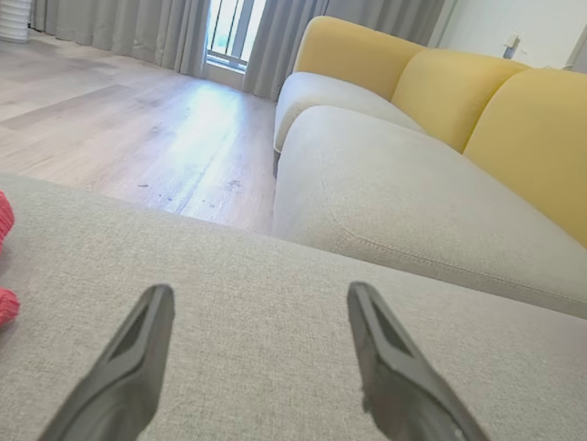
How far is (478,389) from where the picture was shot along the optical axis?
27.9cm

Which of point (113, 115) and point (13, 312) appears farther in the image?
point (113, 115)

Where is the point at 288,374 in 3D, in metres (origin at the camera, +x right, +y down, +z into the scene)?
(-0.002, 0.086, 0.242)

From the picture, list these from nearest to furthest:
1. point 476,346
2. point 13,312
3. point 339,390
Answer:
point 13,312, point 339,390, point 476,346

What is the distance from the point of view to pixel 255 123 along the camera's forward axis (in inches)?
103.65

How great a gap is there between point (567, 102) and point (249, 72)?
2.693 meters

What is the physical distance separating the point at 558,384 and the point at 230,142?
6.305 feet

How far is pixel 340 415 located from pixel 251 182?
1.489 meters

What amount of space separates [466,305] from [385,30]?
3.413m

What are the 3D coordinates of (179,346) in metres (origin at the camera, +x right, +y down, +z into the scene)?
(-0.063, 0.070, 0.238)

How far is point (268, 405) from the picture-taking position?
21.8cm

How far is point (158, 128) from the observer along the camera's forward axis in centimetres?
195.2

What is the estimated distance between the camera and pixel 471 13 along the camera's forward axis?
2818mm

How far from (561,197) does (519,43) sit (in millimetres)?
1373

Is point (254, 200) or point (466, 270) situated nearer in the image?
point (466, 270)

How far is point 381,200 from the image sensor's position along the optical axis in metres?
0.706

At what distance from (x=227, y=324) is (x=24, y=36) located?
3210mm

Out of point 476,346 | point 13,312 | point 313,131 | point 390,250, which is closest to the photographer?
point 13,312

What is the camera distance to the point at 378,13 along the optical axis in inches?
133.92

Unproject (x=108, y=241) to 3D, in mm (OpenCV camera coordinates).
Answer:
(-141, 15, 328)

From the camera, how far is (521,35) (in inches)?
84.80

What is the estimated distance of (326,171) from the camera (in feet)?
2.741

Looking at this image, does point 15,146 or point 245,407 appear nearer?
point 245,407
